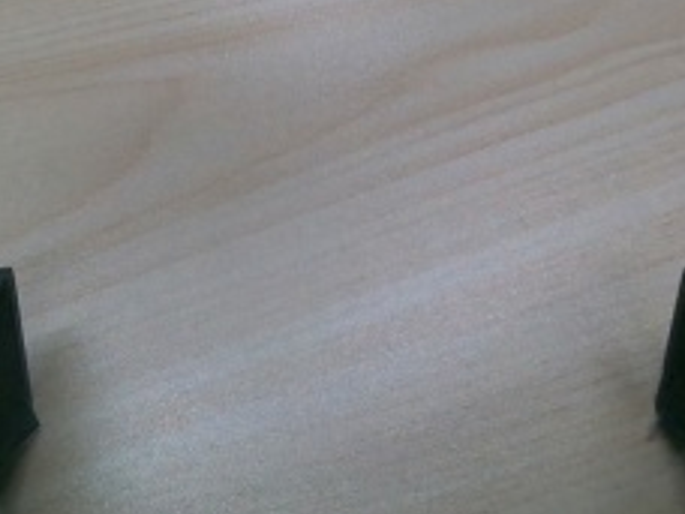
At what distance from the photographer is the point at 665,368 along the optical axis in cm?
10.1

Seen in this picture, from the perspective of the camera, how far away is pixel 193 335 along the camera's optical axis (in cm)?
12.8

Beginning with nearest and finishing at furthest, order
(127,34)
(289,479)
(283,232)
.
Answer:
(289,479) < (283,232) < (127,34)

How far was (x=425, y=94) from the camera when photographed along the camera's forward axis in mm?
161

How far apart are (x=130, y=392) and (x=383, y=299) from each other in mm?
54

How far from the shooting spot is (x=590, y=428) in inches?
5.08

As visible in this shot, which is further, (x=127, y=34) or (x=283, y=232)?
(x=127, y=34)

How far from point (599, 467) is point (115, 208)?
11.0cm

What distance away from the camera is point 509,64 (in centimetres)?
16.8

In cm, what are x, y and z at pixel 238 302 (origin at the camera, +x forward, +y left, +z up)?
(13.2, 2.2, -0.9)

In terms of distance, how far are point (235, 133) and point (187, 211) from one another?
0.023 m

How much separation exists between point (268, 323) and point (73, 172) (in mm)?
57

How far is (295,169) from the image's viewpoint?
0.485 ft

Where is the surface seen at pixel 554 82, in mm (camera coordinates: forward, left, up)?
(166, -52, 43)

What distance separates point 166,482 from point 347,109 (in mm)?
92

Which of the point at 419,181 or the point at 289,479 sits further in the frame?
the point at 419,181

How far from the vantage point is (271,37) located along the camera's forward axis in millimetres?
164

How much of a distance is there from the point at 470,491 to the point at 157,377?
62 millimetres

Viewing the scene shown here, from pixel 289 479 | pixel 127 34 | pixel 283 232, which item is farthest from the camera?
pixel 127 34

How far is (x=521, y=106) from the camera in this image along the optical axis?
0.531ft

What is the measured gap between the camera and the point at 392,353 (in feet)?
0.430

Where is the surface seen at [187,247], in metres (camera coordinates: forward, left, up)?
(0.136, 0.033, 0.002)
